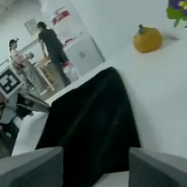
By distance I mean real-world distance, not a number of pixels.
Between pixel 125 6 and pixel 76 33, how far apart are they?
83.4 centimetres

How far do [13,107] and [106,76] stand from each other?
289 mm

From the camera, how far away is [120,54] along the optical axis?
1.764 ft

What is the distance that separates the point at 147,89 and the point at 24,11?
5439 mm

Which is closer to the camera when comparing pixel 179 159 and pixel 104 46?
pixel 179 159

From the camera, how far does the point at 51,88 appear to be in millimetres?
3484

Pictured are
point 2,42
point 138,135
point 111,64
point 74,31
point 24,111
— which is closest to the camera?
point 138,135

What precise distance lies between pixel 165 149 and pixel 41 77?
3.621 meters

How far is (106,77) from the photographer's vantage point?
0.406 m

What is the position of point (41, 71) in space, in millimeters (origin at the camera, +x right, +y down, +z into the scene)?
(-1357, -546, 3349)

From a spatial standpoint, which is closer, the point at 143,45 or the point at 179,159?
the point at 179,159

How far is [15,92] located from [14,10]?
17.461 ft

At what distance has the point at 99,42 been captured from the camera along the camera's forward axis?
45.12 inches

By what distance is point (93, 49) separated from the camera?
1.296m

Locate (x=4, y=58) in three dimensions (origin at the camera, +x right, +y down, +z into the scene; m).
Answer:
(-3.305, -1.245, 4.371)

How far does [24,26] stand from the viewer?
423.3cm

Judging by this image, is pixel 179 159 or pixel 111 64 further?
pixel 111 64

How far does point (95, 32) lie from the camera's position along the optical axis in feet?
3.545

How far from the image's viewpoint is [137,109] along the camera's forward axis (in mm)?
252

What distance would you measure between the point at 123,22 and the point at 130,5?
0.431ft

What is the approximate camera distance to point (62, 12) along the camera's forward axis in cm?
115.0

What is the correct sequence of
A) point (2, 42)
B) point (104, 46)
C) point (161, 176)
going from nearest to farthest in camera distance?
1. point (161, 176)
2. point (104, 46)
3. point (2, 42)

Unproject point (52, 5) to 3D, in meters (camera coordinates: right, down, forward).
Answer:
(-0.398, -0.843, 1.130)
